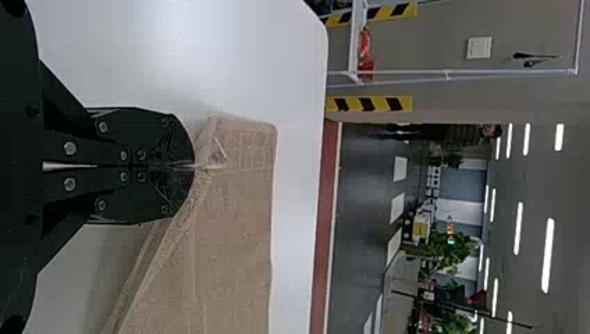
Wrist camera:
1. I'm trying to tell which is farther from the camera, the point at [272, 155] or the point at [347, 280].
point at [347, 280]
2. I'm trying to tell which is farther from the camera, the point at [551, 148] or the point at [571, 280].
point at [551, 148]
3. I'm trying to tell which is farther from the camera, the point at [586, 196] or the point at [249, 284].
point at [586, 196]
4. how far away is the point at [586, 196] from the point at [272, 155]
Use metres. Digits only.
5.21
5. How far away from the viewer does the point at [569, 25] sit (metres)? Digits only.
1.61
6. how far apart the point at [551, 148] and the point at [569, 25]
Use metres. Digits only.
4.94
